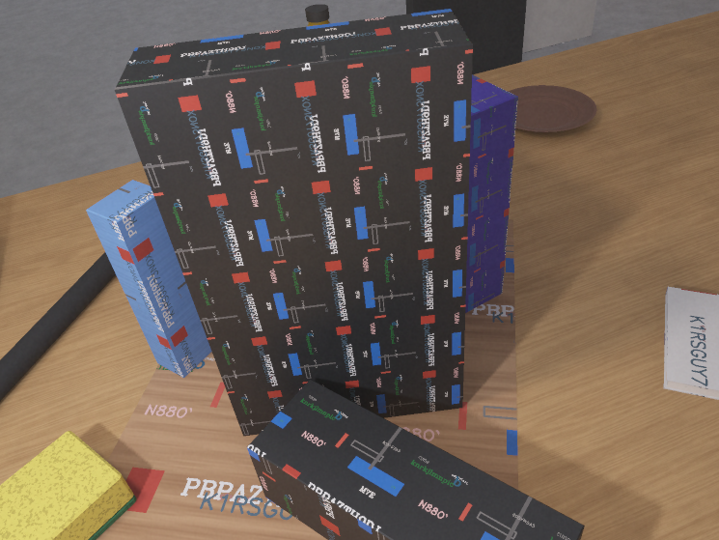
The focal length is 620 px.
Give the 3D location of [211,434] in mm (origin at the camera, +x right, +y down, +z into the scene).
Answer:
(-124, 137, 517)

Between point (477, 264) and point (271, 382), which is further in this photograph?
point (477, 264)

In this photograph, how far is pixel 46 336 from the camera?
599 mm

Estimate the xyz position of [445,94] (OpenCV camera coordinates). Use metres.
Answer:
(0.046, -0.094, 0.332)

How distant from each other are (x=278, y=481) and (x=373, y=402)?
0.344 feet

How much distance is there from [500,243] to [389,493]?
26.6cm

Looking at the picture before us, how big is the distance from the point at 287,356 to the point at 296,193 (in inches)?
5.59

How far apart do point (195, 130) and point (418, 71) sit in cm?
12.2

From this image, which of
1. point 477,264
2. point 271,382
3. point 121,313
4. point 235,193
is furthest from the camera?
point 121,313

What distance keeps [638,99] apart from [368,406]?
65.1 centimetres

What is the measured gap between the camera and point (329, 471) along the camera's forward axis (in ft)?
1.323

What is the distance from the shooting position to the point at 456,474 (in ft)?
1.291

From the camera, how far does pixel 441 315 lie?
440mm

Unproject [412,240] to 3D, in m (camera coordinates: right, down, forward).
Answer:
(0.034, -0.019, 0.394)

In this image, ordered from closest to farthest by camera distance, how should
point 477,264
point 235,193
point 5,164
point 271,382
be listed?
point 235,193, point 271,382, point 477,264, point 5,164

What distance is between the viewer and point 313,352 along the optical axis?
453mm

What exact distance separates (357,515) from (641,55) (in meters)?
0.909

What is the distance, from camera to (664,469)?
456mm

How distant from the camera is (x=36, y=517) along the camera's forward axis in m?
0.433

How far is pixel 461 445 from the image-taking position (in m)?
0.487

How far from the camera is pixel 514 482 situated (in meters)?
0.459

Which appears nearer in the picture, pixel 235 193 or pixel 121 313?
pixel 235 193

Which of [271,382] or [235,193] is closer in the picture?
[235,193]
